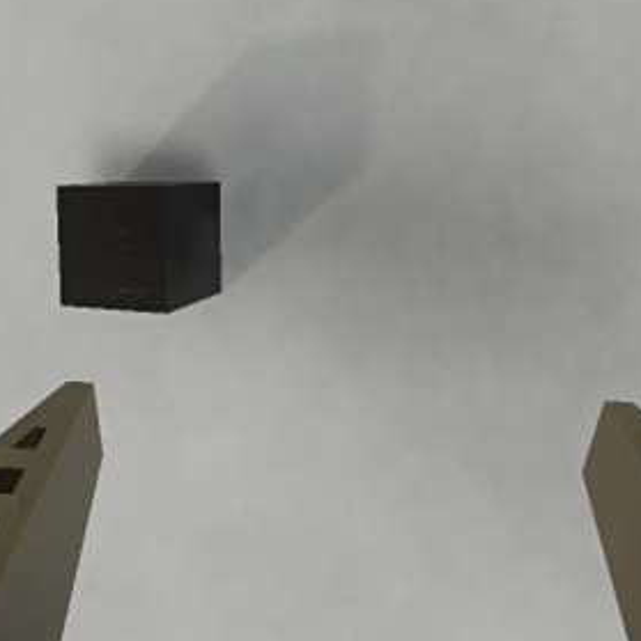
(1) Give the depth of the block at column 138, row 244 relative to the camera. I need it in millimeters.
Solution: Somewhere near 222 mm.
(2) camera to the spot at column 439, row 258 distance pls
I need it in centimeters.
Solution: Maybe 23.3 cm.
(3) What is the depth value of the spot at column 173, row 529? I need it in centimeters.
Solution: Approximately 28.2 cm.
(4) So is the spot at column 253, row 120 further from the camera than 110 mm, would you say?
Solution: Yes
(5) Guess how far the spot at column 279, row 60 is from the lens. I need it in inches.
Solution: It's roughly 9.3 in from the lens.
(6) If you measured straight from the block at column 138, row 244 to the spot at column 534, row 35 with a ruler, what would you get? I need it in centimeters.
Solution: Close to 12.5 cm.
